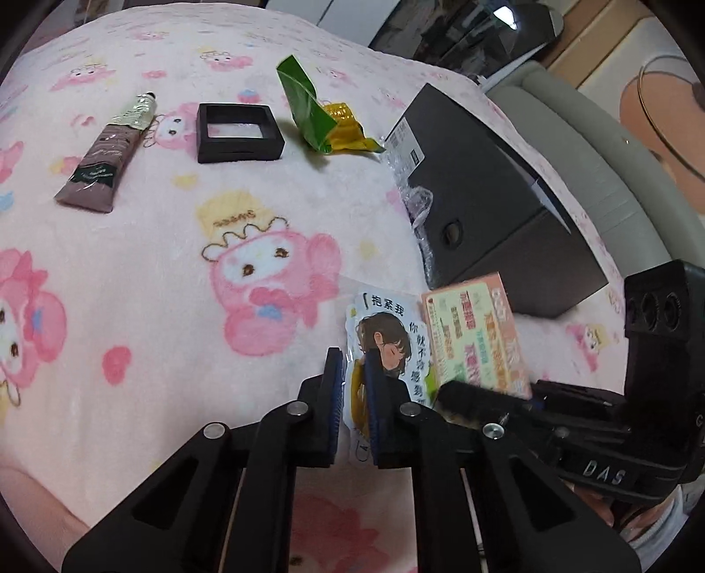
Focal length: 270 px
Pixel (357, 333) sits 14.0 centimeters from the camera.
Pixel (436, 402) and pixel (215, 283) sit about 12.6 centimeters from each other.
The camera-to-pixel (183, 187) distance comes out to 13.6 centimeters.
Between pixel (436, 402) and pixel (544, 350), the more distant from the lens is pixel (544, 350).
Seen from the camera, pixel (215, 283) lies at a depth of 12.1 centimeters.
